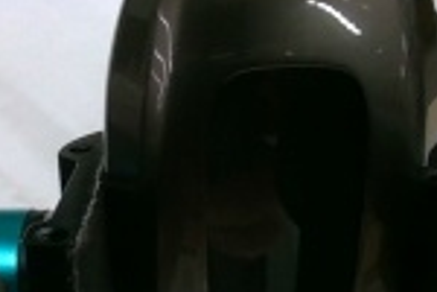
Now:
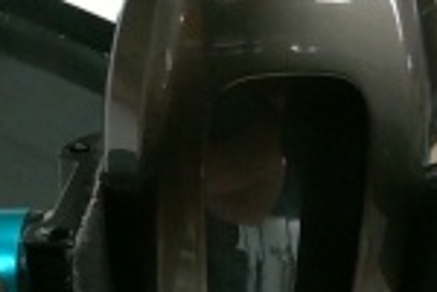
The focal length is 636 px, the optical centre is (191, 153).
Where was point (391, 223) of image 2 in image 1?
on the gripper
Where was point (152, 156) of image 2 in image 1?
moved
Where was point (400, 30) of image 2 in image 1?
moved
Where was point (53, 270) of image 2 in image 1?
on the gripper
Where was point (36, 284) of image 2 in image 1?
on the gripper
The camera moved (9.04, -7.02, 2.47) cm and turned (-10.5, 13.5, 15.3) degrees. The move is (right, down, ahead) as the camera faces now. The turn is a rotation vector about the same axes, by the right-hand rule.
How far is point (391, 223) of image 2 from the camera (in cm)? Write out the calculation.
Match in image 1: it moves with the camera, so can't triangulate
Estimated depth ≈ 8.3 cm
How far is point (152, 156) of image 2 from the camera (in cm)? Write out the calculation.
Match in image 1: it moved, so can't triangulate
Estimated depth ≈ 7.8 cm
